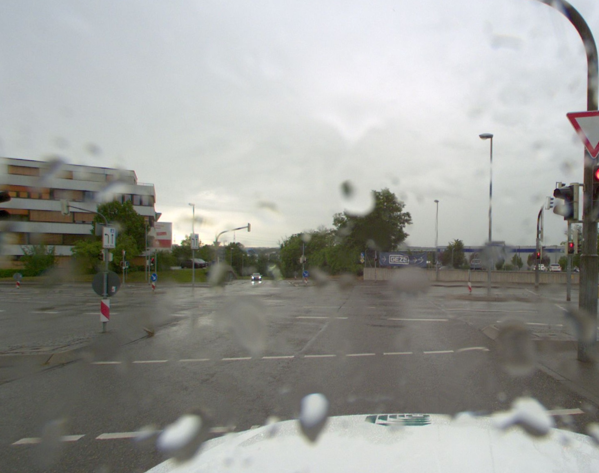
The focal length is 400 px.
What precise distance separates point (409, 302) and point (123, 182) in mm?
61795

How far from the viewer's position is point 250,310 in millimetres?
15639

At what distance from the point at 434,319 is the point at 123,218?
57.2m

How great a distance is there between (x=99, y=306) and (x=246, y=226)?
3505 centimetres

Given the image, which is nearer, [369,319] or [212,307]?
[369,319]

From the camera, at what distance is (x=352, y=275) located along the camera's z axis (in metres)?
56.2

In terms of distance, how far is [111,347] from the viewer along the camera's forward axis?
389 inches

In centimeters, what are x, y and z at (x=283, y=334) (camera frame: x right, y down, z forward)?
(-30, 225, 945)

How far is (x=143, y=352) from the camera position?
27.0 feet

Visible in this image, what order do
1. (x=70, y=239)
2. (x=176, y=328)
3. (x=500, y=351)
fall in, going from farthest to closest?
1. (x=70, y=239)
2. (x=176, y=328)
3. (x=500, y=351)

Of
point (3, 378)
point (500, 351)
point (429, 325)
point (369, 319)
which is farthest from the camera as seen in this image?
point (369, 319)

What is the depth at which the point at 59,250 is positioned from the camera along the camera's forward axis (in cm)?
6641

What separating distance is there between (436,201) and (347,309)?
87.5 ft

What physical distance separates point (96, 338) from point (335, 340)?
5294 mm

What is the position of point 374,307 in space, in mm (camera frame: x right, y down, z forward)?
(2946, 2685, 14970)

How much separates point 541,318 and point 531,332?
12.7 ft

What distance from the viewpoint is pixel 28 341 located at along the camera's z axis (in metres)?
10.6

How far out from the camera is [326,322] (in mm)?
11219

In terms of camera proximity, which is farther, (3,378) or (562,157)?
(3,378)

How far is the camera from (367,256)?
173 ft

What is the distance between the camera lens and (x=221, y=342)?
886cm

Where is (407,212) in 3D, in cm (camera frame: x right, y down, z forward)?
(1400, -305, 4935)
